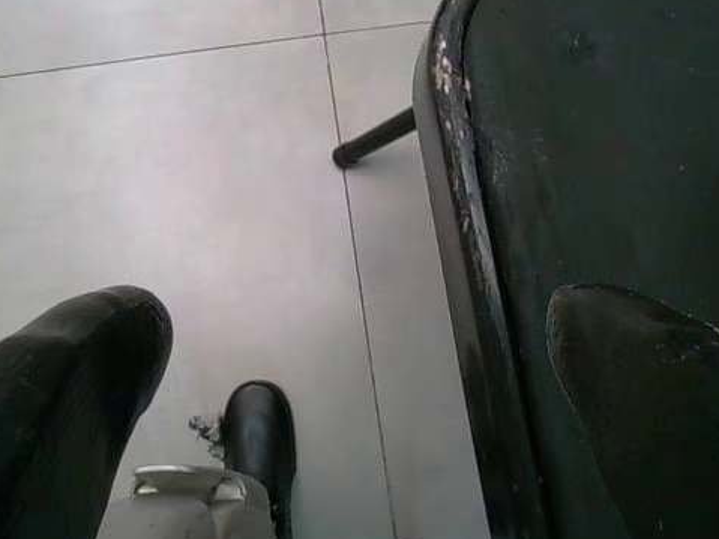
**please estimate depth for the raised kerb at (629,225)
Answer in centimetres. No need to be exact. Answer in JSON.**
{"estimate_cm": null}

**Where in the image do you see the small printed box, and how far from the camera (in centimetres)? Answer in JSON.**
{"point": null, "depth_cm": null}

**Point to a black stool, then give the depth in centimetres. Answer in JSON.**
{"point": [628, 188], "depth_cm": 22}

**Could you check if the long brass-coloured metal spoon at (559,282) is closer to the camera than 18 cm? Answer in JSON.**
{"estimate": null}

